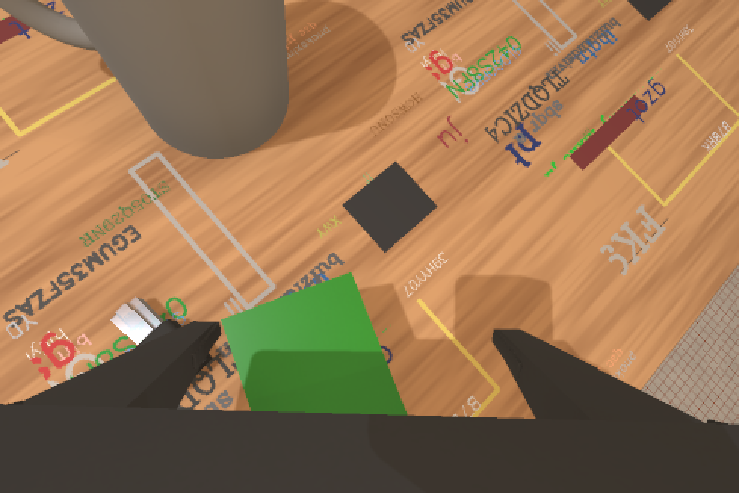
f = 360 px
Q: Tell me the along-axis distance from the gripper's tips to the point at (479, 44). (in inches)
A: 4.8 inches ahead.
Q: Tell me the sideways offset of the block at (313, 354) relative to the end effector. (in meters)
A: 0.012 meters to the left, more or less.
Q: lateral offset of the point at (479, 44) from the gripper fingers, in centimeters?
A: Should be 6.6 centimeters to the right.
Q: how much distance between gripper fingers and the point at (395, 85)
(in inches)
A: The fingertips are 5.2 inches from the point at (395, 85).
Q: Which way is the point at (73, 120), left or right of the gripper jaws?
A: It's left for the point at (73, 120).
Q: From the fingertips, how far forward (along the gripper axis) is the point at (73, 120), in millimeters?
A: It's 66 millimeters.
